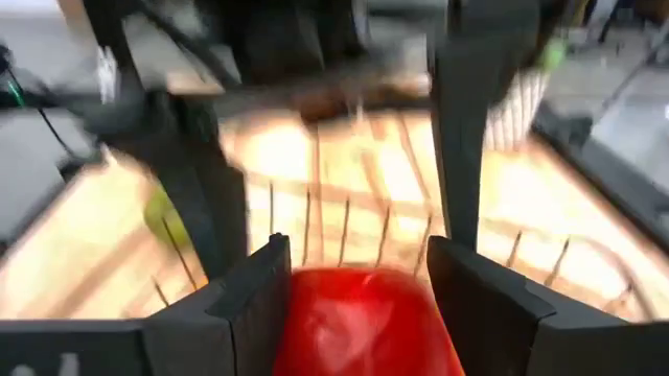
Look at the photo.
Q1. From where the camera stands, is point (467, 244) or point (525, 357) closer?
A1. Point (525, 357) is closer to the camera.

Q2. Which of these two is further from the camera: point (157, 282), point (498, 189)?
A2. Point (498, 189) is further away.

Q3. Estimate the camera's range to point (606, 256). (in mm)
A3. That's 378 millimetres.

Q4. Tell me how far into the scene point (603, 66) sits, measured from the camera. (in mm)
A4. 3440 millimetres, roughly.

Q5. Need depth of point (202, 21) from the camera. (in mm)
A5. Looks like 124 millimetres.

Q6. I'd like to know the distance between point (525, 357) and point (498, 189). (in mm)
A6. Somewhere around 451 millimetres.

